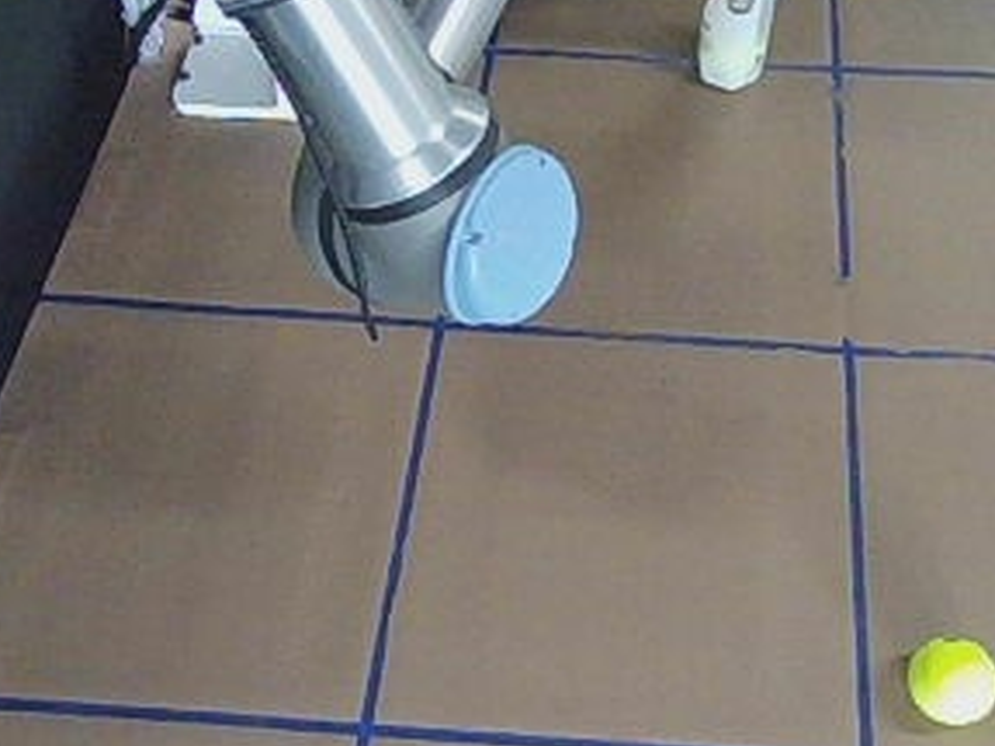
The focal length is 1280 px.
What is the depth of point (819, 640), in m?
1.066
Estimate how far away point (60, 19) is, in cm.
147.0
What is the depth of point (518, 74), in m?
1.458
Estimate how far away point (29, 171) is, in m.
1.436
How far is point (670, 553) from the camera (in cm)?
111.3
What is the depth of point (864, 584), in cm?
109.5
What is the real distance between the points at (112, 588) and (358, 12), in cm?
60.5
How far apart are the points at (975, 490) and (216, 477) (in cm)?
68.4
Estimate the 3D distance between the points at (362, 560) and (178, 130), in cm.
58.0
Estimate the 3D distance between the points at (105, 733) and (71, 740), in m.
0.027
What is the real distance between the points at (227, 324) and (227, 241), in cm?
10.6
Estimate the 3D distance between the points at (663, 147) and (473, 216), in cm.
64.8
